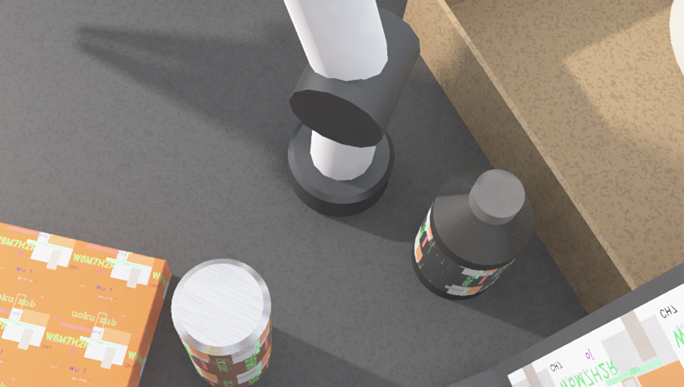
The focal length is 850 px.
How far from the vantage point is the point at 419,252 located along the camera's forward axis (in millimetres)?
581

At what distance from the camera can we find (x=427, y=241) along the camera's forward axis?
0.552 meters

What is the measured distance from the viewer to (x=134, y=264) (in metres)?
0.559

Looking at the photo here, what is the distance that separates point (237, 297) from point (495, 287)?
0.225 meters

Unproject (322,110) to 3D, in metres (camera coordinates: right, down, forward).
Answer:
(-0.011, -0.047, 0.481)

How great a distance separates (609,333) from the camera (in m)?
0.467

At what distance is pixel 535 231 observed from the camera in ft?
2.048

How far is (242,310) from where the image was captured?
451 mm

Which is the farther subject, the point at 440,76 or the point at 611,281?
the point at 440,76

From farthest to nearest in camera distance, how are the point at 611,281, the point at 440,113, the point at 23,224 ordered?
the point at 440,113, the point at 23,224, the point at 611,281

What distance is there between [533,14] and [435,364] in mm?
297

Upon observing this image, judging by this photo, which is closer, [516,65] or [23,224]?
[23,224]

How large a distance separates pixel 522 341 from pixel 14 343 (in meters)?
0.337

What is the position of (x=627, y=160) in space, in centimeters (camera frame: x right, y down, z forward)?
(21.8, -2.5, 64.8)

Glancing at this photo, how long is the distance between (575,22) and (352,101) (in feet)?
1.007

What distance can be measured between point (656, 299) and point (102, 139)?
398 millimetres

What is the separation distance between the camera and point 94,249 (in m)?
0.560

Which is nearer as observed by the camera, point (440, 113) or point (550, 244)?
point (550, 244)

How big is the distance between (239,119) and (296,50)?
0.074 metres

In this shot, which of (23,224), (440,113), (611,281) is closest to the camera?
(611,281)

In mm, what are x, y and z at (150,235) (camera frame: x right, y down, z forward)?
(-135, 30, 601)

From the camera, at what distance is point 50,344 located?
0.536 m

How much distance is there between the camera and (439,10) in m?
0.606
